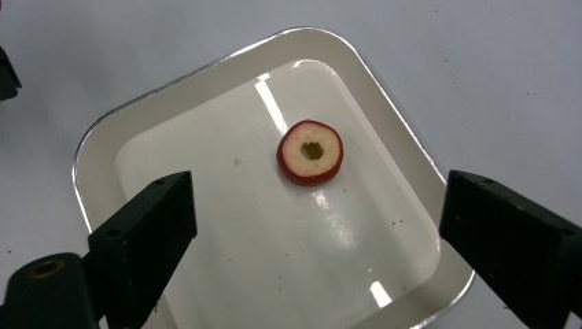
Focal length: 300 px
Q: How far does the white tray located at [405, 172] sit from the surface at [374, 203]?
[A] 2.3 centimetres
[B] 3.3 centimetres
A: [A]
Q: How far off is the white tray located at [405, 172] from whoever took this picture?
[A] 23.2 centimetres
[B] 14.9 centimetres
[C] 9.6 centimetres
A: [B]
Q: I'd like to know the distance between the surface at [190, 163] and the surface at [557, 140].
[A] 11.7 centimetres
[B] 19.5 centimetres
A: [B]
